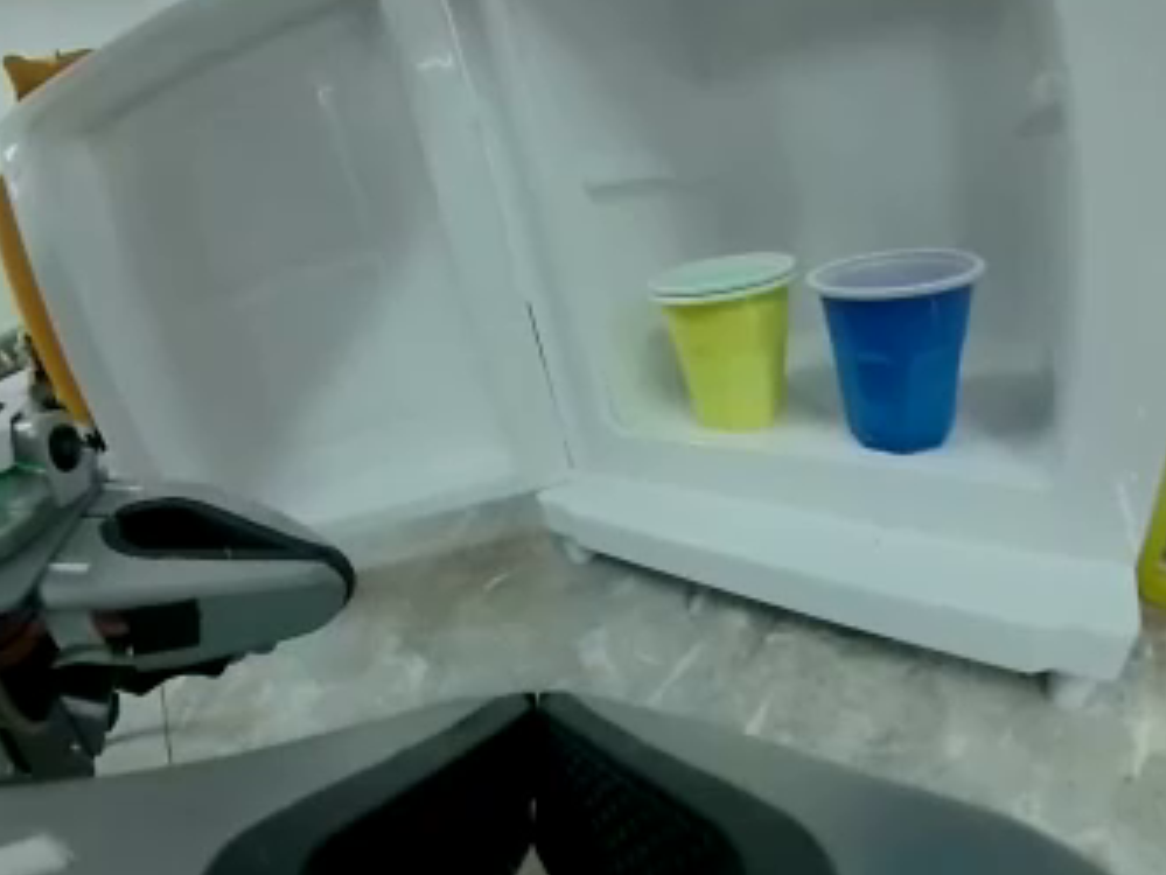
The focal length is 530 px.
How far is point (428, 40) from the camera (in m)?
0.235
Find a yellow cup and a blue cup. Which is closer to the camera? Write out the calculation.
Yellow cup: pixel (730, 337), depth ≈ 24.6 cm
Blue cup: pixel (894, 351), depth ≈ 18.9 cm
Compare the depths: 18.9 < 24.6
Closer: blue cup
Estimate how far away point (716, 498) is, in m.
0.278
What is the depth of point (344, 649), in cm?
31.3
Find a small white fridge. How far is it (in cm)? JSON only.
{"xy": [831, 554], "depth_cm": 21.5}
